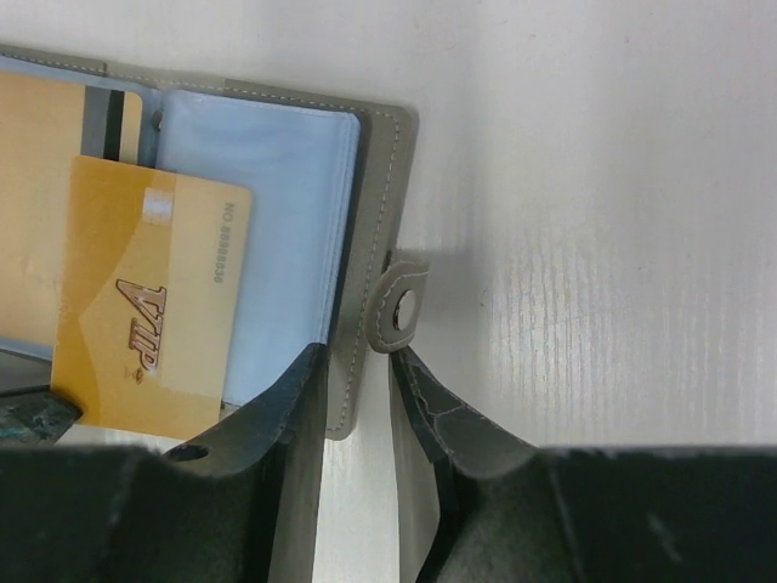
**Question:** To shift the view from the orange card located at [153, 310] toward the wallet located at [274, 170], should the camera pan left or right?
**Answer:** Right.

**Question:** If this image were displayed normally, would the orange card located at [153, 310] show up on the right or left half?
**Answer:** Left.

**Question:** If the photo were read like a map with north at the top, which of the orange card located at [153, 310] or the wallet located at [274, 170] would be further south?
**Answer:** The orange card.

